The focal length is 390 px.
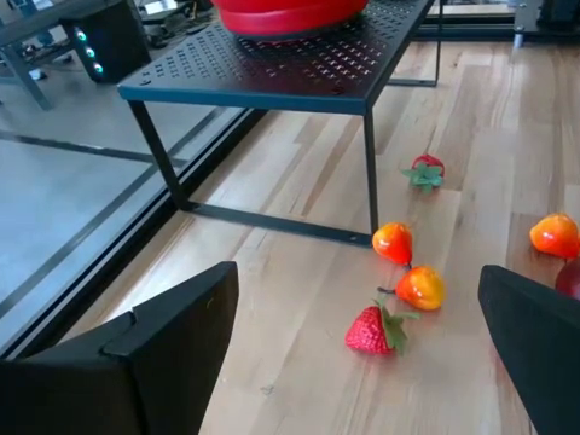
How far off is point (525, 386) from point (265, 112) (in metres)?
0.51

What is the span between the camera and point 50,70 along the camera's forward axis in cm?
357.6

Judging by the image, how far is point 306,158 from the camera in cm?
45.1

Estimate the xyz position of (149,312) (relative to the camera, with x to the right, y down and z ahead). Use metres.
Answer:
(-0.027, 0.018, 0.078)

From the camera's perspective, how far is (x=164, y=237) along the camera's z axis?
15.65 inches

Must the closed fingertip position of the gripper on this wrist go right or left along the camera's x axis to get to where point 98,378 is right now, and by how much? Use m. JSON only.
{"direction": "left", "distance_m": 0.046}

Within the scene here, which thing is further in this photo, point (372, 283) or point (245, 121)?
point (245, 121)

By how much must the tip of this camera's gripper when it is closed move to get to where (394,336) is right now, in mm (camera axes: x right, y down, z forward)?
(48, 58, 141)

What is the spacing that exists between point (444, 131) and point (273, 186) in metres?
0.21

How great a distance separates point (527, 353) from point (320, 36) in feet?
1.06

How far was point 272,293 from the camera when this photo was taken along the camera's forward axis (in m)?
0.32

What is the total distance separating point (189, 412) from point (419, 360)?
21.0 cm

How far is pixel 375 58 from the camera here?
0.29 meters

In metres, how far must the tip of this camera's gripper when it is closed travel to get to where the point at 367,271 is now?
0.21

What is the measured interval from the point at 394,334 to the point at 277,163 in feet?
0.85

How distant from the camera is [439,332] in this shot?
0.26 m

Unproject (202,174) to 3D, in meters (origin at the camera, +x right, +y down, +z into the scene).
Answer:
(-0.097, -0.048, 0.453)

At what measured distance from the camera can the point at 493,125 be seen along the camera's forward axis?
16.91 inches

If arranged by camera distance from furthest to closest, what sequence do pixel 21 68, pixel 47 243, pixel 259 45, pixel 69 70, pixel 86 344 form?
pixel 69 70 → pixel 21 68 → pixel 47 243 → pixel 259 45 → pixel 86 344

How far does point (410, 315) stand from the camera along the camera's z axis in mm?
273

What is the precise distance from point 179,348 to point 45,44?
12.975 ft

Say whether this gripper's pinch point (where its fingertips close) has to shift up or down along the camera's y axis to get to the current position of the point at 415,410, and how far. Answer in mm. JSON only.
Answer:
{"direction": "down", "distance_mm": 97}

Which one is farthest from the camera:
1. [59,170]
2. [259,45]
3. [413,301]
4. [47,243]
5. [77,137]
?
[77,137]

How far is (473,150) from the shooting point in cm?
40.4

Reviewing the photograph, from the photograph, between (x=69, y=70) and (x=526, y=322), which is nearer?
(x=526, y=322)

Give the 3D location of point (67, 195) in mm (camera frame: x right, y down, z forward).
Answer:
(-1119, -113, 2083)
